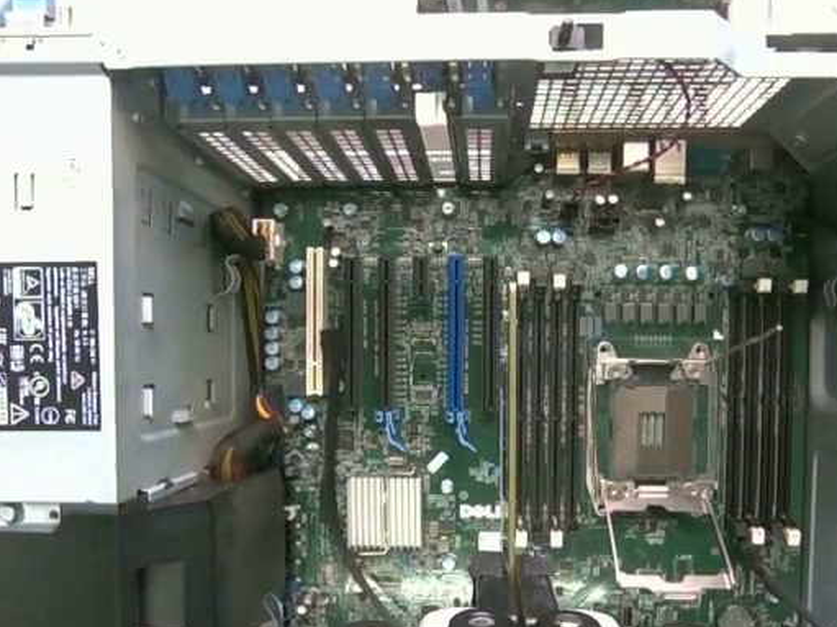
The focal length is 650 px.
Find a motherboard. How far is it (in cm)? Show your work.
Location: (572, 372)
Endpoints: (284, 395), (805, 395)
Size in pixels = 805 - 284 = 521 px
Real size: about 30.9 cm
Depth = focal length * real size / size in pixels = 650 * 30.9 / 521 = 38.6 cm
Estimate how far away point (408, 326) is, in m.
0.385
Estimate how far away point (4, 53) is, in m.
0.236
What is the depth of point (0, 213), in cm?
24.2
